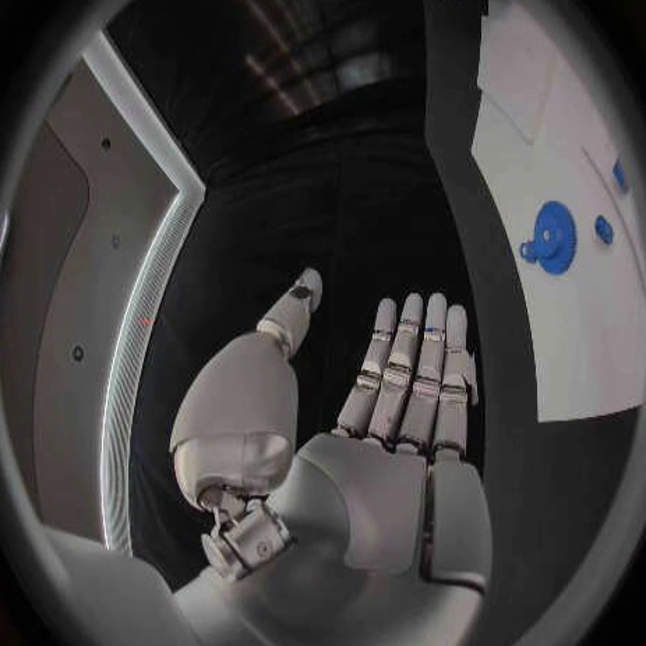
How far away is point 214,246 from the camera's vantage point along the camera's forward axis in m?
1.074

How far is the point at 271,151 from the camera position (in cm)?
116.2

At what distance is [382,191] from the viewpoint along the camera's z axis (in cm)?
80.7

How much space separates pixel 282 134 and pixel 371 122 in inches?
25.43

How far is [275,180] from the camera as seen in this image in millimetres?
1082

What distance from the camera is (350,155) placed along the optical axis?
958mm

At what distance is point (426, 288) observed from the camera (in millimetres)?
616

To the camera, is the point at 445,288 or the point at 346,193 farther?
the point at 346,193

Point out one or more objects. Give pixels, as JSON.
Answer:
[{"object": "gear", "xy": [550, 236]}]

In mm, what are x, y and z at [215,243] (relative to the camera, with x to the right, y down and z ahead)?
(-695, -415, 1078)

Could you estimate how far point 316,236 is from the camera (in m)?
0.833

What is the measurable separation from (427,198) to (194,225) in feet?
5.367

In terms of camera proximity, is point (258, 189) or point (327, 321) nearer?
point (327, 321)

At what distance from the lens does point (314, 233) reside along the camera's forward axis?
84.1 cm

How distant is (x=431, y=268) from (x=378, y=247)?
21.9 cm

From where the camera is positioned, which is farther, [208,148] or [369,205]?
[208,148]

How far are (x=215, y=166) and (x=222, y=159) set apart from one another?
4.10 inches

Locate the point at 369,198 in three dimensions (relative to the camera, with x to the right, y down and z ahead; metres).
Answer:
(0.217, -0.474, 0.816)
